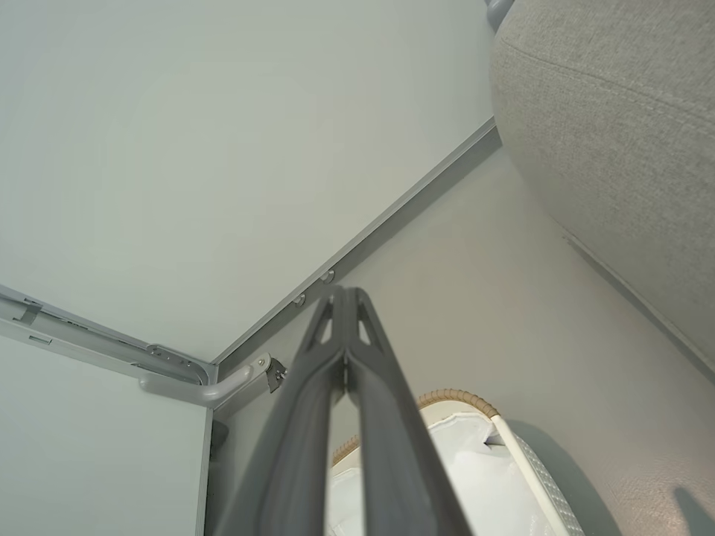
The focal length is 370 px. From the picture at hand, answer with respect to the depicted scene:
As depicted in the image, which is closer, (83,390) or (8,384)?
(8,384)

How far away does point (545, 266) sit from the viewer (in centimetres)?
51.0

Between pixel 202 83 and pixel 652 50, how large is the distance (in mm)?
501

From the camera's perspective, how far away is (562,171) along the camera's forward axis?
0.271 m

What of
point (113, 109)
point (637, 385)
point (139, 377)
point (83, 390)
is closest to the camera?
point (637, 385)

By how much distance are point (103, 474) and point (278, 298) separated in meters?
0.426

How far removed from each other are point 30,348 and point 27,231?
0.201m

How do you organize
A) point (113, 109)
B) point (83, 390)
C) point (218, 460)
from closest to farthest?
point (113, 109)
point (83, 390)
point (218, 460)

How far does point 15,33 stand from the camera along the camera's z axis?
397 mm

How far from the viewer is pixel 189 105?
50.6 centimetres

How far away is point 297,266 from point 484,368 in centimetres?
39.8

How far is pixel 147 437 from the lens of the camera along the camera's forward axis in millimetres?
634

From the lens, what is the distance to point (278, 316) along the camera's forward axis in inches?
35.74

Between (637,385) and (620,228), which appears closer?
(620,228)

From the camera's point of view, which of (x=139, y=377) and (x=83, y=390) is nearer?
(x=83, y=390)

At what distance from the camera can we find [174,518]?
59.0cm

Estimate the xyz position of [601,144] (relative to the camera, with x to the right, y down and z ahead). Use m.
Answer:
(0.144, -0.073, 0.221)

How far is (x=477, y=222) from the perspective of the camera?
62.7 centimetres

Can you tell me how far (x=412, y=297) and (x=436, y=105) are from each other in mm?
317

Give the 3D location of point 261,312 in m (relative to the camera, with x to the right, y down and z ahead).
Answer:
(-0.211, 0.097, 0.792)

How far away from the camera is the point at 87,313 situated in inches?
27.20

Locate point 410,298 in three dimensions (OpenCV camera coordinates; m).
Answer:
(0.093, 0.054, 0.647)

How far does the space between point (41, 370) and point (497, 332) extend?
72.7 cm
